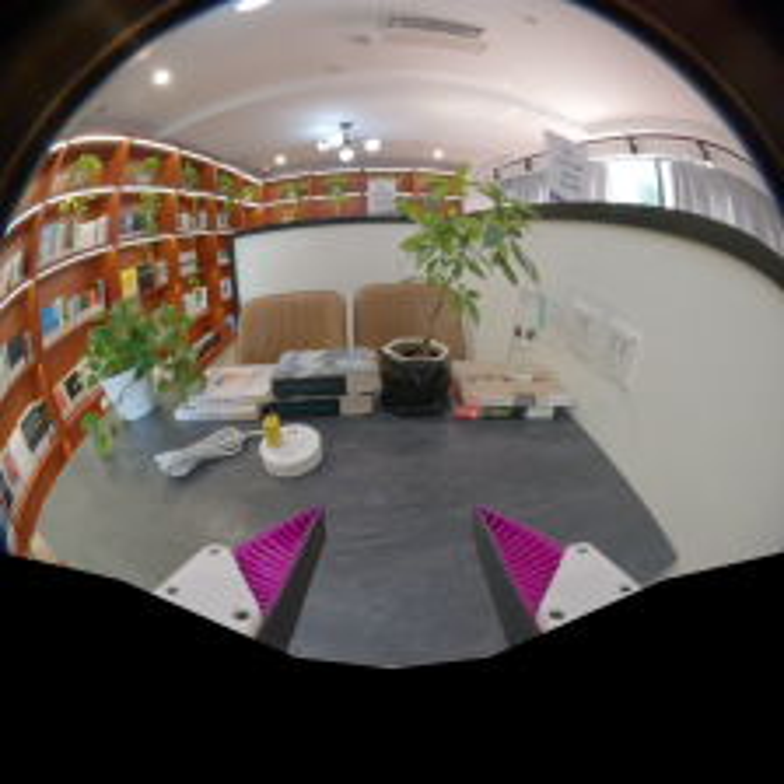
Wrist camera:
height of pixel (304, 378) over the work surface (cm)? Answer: 8.2 centimeters
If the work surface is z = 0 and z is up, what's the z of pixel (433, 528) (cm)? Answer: 0.0 centimeters
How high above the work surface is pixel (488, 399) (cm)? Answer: 4.4 centimeters
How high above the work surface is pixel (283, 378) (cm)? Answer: 8.4 centimeters
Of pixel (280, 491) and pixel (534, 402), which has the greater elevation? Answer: Pixel (534, 402)
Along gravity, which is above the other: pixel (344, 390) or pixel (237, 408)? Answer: Pixel (344, 390)
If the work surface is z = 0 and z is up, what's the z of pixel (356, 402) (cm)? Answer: 2.7 centimeters
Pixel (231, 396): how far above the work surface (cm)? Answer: 4.6 centimeters
